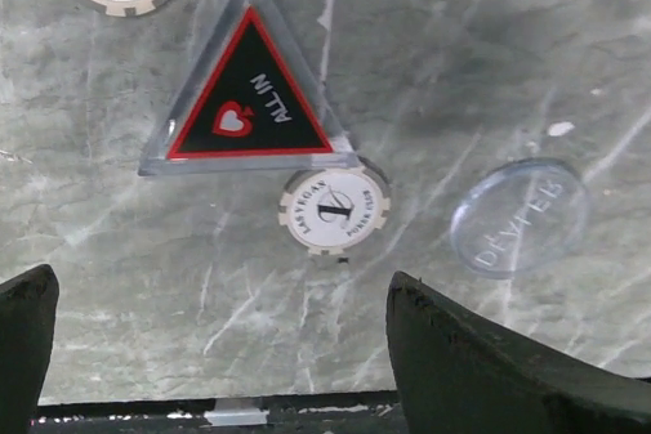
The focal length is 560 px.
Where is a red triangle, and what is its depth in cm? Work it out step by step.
Location: (250, 113)
Opposite edges: (244, 13), (250, 156)
Apparent size = √((250 - 244)² + (156 - 13)²) = 143 px
True size ≈ 4.3 cm
Distance from the camera = focal length · true size / apparent size = 560 · 4.3 / 143 = 16.8 cm
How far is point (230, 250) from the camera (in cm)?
20.9
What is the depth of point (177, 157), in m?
0.175
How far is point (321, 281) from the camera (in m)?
0.221
